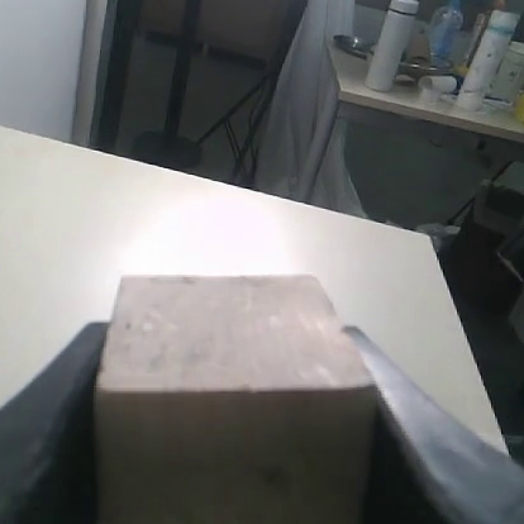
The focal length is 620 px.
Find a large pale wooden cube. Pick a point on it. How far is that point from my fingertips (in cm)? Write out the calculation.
Where the fingertips would meet: at (230, 369), depth ≈ 12.0 cm
Large pale wooden cube: at (237, 395), depth ≈ 8.6 cm
Forward = object depth - fingertip depth = 8.6 - 12.0 = -3.4 cm
Right of the fingertips ≈ 0.1 cm
Down from the fingertips ≈ -0.5 cm
Total distance = sqrt(forward^2 + right^2 + down^2) = sqrt((-3.4)^2 + 0.1^2 + (-0.5)^2) = 3.4 cm
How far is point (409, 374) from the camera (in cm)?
61.2
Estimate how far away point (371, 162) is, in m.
2.450
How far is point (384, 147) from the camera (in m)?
2.426
